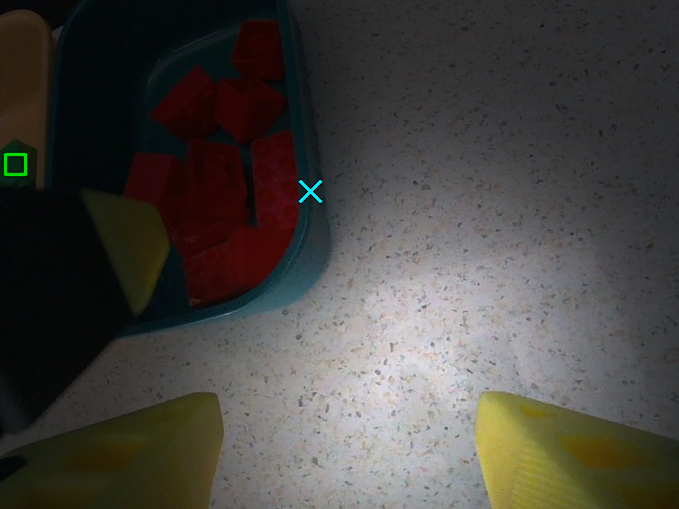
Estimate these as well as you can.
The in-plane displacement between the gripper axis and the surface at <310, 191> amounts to 0.6 inches to the left and 0.6 inches up.
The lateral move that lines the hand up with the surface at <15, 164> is 9.7 inches to the left.
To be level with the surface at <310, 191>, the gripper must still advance 4.5 inches.
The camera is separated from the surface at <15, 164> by 12.1 inches.
